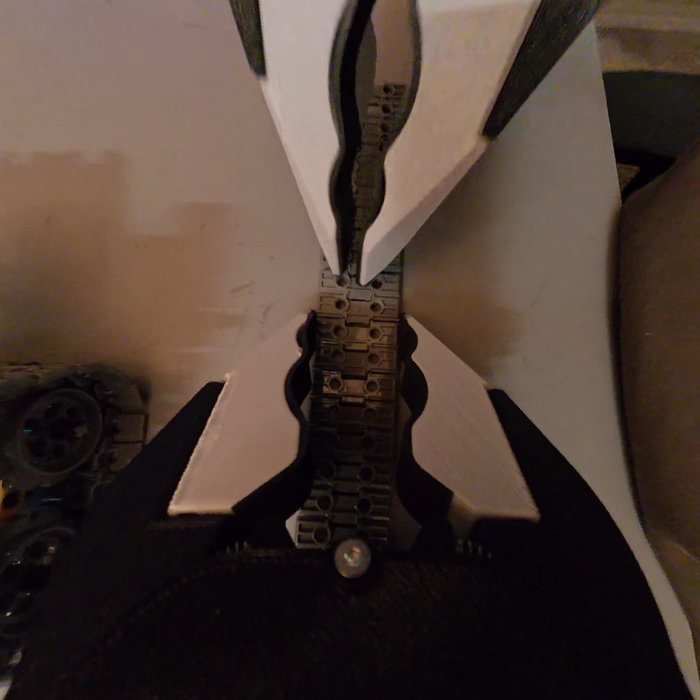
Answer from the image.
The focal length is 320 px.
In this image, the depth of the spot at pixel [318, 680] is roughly 4 cm.
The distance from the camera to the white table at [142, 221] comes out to 16 cm.
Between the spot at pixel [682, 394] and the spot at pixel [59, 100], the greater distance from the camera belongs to the spot at pixel [59, 100].
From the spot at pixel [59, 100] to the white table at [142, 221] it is 9 cm.
